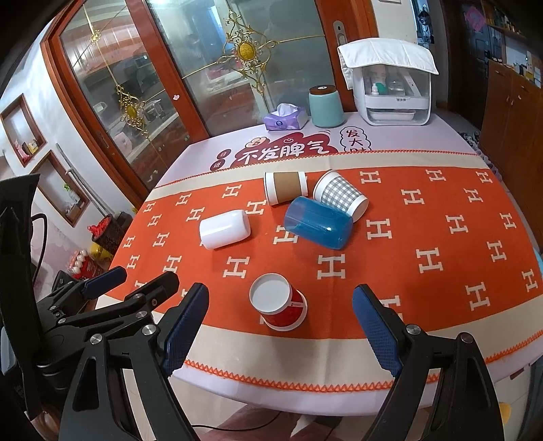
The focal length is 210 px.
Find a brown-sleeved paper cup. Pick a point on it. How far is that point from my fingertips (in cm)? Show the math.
Where the fingertips would meet: at (281, 290), depth ≈ 12.9 cm
Brown-sleeved paper cup: at (285, 187), depth ≈ 41.6 cm
Forward = object depth - fingertip depth = 41.6 - 12.9 = 28.7 cm
Right of the fingertips ≈ 0.9 cm
Down from the fingertips ≈ -13.0 cm
Total distance = √(forward² + right² + down²) = √(28.7² + 0.9² + (-13.0)²) = 31.5 cm
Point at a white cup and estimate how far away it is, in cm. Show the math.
Location: (224, 229)
Edges: (219, 214), (228, 244)
Size in the image = √((228 - 219)² + (244 - 214)²) = 31 px
Real size ≈ 6.2 cm
Depth = focal length · real size / size in the image = 210 · 6.2 / 31 = 42.0 cm
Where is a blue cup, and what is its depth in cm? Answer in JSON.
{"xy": [317, 227], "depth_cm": 33.3}
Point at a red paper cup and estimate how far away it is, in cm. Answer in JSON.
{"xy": [281, 307], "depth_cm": 24.1}
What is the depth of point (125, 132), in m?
1.205
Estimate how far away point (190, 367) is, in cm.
28.0
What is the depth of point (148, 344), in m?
0.065
